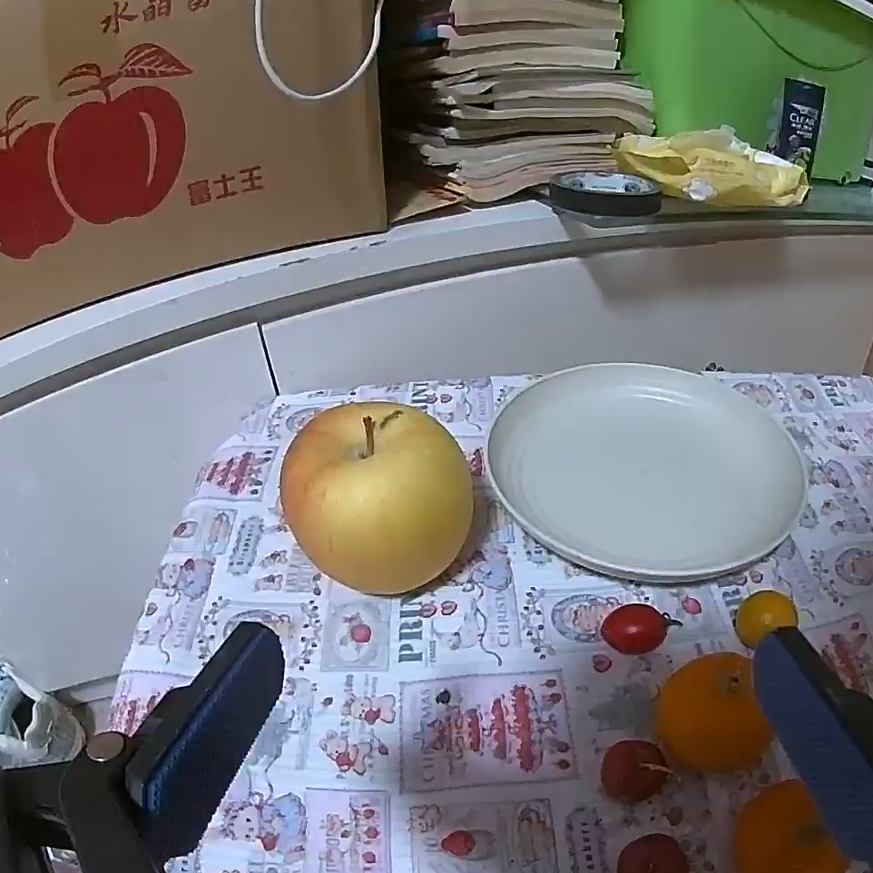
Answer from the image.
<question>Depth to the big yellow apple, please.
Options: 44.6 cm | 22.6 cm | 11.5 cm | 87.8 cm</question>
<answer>22.6 cm</answer>
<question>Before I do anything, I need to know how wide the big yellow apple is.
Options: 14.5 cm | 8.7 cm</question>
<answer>8.7 cm</answer>
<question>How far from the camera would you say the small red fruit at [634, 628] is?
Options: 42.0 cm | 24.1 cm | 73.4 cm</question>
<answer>24.1 cm</answer>
